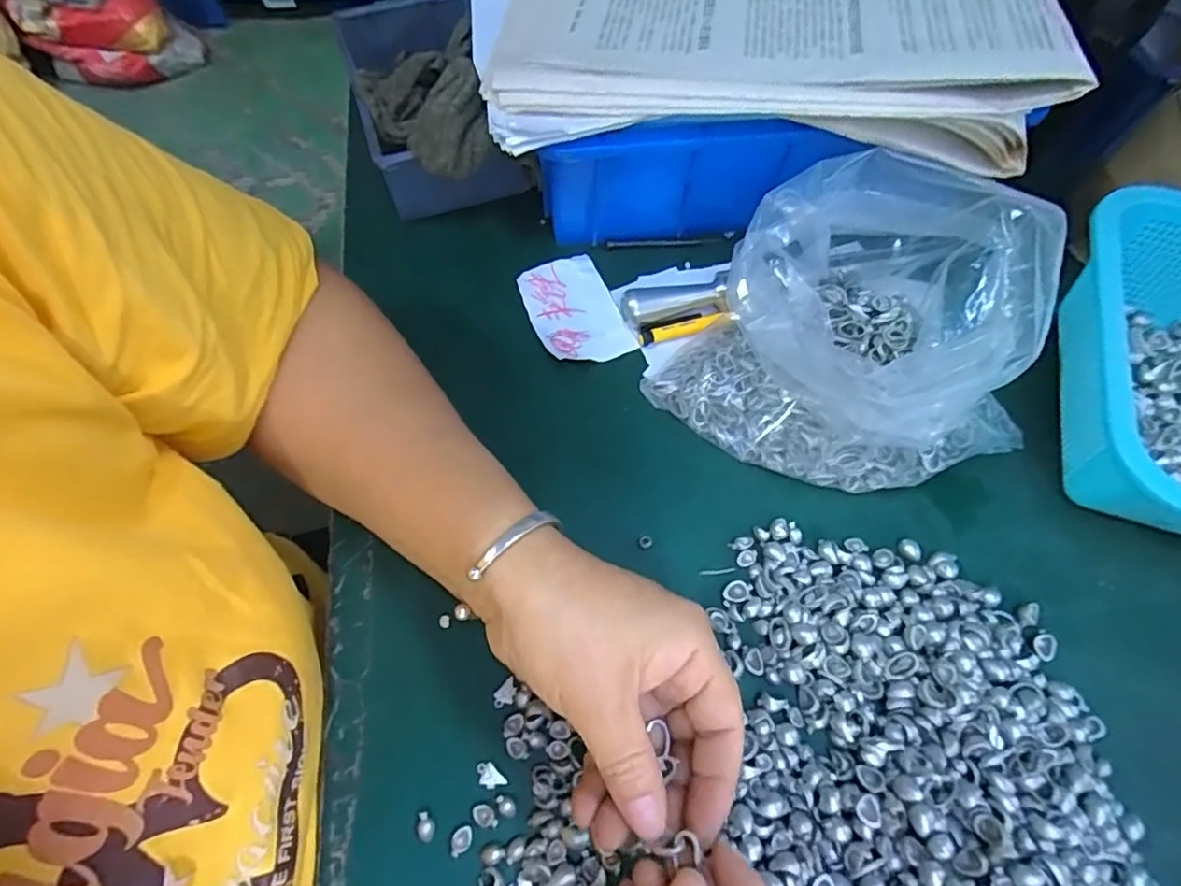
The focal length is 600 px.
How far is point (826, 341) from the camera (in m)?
0.254
